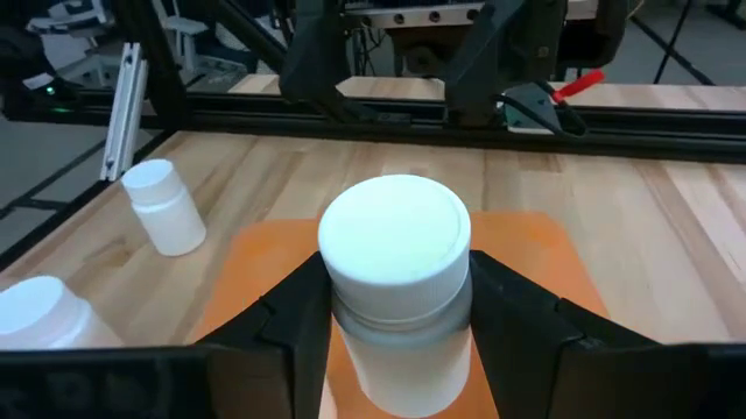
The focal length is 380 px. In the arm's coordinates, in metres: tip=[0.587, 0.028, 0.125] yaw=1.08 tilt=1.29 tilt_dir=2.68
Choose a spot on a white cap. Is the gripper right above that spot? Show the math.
White cap: pixel (395, 244)
Where the gripper would land: (406, 271)
Error right in the picture ≈ -0.002 m
Error up in the picture ≈ -0.001 m
Picture right, in the arm's axes = (cos(yaw), sin(yaw)) = (cos(1.08), sin(1.08)) = (0.471, 0.882)
Picture up, in the arm's axes = (-sin(yaw), cos(yaw)) = (-0.882, 0.471)
Move = error right × picture right + error up × picture up = -0.002 × (0.471, 0.882) + (-0.001) × (-0.882, 0.471) = (0.000, -0.002) m
New position = tip + move = (0.587, 0.028) + (0.000, -0.002) = (0.587, 0.026) m
Distance to move = √(0.000² + (-0.002)²) = 0.002 m
Lined up (within 0.02 m)? 0.002 < 0.02, so yes
